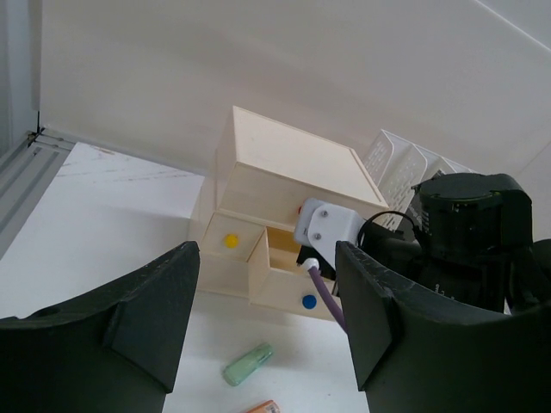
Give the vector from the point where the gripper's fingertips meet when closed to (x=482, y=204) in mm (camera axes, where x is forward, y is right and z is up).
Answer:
(82, 148, 21)

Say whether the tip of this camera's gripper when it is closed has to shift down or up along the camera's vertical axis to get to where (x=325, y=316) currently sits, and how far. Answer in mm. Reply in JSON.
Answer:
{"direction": "down", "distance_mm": 130}

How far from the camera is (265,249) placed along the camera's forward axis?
1.442 feet

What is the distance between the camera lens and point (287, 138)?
0.509 meters

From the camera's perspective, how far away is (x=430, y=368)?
60 millimetres

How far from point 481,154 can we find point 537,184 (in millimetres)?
175

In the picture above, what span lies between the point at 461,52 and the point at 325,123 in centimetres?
31.6

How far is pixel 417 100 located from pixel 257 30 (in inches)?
15.27

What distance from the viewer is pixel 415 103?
0.761 meters

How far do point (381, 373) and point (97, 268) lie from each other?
489mm

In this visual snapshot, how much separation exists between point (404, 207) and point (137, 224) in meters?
0.505

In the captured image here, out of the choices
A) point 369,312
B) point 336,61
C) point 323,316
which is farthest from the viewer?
point 336,61

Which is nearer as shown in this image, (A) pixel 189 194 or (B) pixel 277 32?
(B) pixel 277 32

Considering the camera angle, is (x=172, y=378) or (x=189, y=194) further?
(x=189, y=194)

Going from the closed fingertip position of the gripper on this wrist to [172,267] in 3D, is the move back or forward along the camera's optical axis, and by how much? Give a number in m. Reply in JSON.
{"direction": "back", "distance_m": 0.035}

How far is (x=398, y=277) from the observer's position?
9.7 centimetres

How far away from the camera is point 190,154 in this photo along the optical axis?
0.769m

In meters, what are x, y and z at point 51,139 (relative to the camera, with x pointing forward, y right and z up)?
(0.674, -0.459, 0.145)

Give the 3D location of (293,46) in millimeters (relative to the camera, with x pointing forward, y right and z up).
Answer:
(651, 30, 322)

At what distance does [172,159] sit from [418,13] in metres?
0.589

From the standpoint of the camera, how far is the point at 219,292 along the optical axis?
539 mm

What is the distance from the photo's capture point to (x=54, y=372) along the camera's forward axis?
0.058 metres

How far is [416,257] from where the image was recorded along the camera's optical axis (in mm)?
292

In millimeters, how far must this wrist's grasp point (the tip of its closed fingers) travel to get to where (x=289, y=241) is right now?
376

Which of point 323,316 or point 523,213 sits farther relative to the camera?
point 323,316

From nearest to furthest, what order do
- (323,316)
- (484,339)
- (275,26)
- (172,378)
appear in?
(484,339) < (172,378) < (323,316) < (275,26)

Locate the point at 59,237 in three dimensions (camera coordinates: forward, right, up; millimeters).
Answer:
(493, -322, -39)
